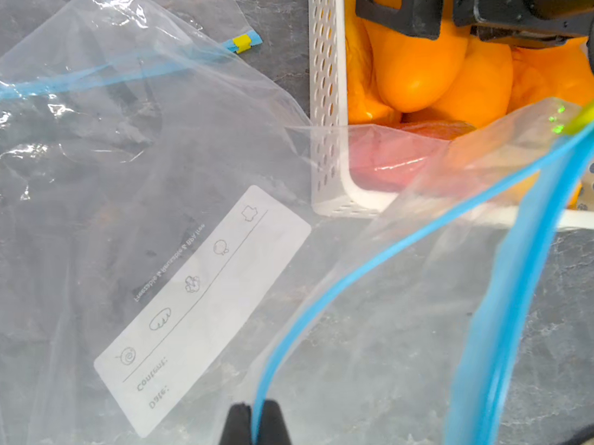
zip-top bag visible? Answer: Yes.
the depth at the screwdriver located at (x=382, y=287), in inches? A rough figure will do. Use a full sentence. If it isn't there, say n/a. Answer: n/a
